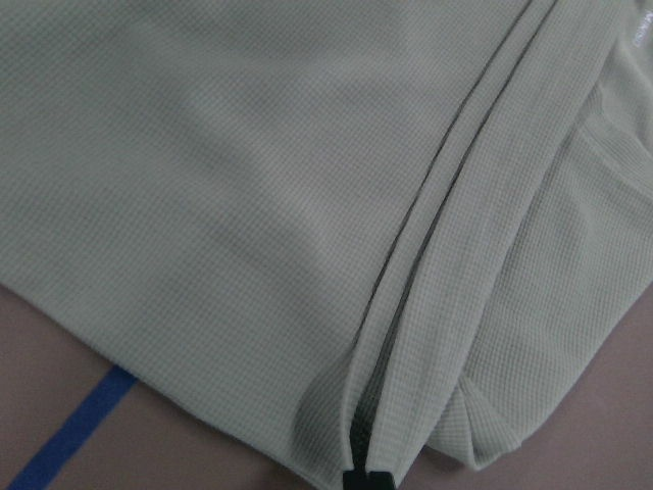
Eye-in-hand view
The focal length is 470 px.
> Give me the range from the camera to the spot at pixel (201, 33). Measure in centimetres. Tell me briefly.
The depth of the spot at pixel (201, 33) is 18.8 cm.
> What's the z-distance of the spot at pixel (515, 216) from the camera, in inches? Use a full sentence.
The spot at pixel (515, 216) appears at a camera distance of 8.0 in.
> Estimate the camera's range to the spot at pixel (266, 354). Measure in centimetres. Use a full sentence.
From the viewpoint of this photo, the spot at pixel (266, 354) is 17.4 cm away.
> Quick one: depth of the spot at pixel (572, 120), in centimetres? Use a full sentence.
In this image, the depth of the spot at pixel (572, 120) is roughly 23.0 cm.
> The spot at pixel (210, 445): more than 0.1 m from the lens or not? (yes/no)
yes
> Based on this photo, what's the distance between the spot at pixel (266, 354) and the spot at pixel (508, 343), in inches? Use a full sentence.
The real-world distance between the spot at pixel (266, 354) and the spot at pixel (508, 343) is approximately 4.0 in.
